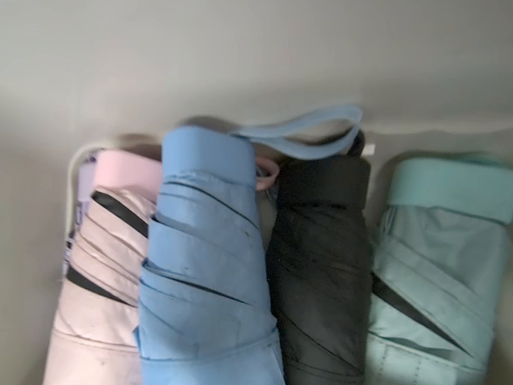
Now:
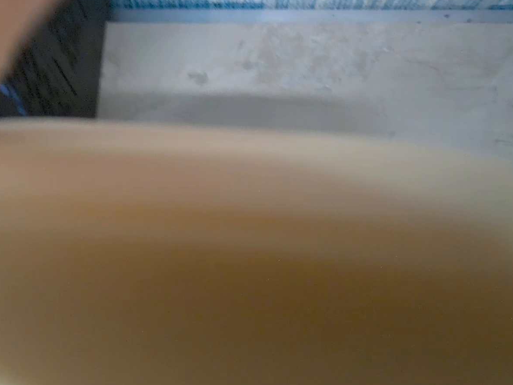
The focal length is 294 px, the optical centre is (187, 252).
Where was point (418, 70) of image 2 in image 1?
out of view
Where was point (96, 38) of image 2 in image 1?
out of view
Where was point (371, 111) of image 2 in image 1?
out of view
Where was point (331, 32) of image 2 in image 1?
out of view
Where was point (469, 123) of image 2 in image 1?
out of view
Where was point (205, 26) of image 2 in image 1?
out of view
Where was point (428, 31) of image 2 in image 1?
out of view
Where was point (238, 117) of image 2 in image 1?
out of view
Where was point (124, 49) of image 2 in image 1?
out of view
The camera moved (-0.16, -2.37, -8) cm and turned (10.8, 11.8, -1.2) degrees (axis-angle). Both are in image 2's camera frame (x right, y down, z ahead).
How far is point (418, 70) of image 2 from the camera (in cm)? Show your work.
Same point in image 1: out of view, so can't triangulate
Estimated depth ≈ 31.7 cm
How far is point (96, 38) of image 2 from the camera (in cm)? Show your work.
Same point in image 1: out of view, so can't triangulate
Estimated depth ≈ 32.7 cm
